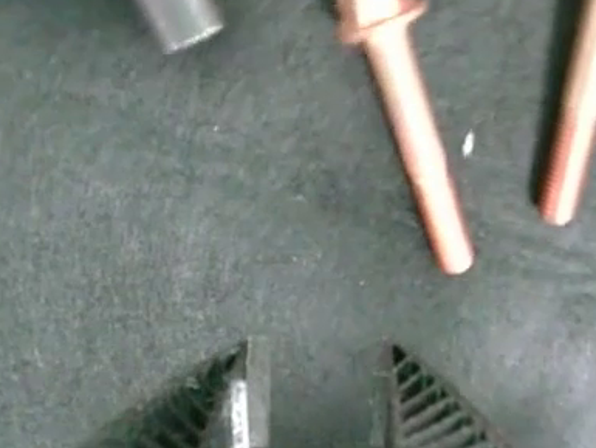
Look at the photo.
<question>Estimate the distance from the camera to point (x=33, y=161).</question>
<answer>I'd say 17.8 cm.</answer>
<question>What depth would a depth sensor at the camera report for point (x=280, y=228)?</question>
<answer>About 18.3 cm from the camera.</answer>
<question>From the camera, how far is point (x=279, y=17)?</question>
<answer>I'd say 16.6 cm.</answer>
<question>What's the distance to point (x=361, y=397) from the camera position?</question>
<answer>Roughly 20.0 cm from the viewpoint.</answer>
<question>depth from camera for point (x=562, y=349)</question>
<answer>It's about 19.3 cm away.</answer>
<question>How much distance separates the camera from point (x=115, y=135)?</question>
<answer>17.6 cm.</answer>
<question>Looking at this photo, what's the depth of point (x=231, y=127)?</question>
<answer>About 17.4 cm from the camera.</answer>
<question>What's the length of the vector from point (x=33, y=161) to point (x=279, y=17)?</question>
<answer>About 7.1 cm, straight-line.</answer>
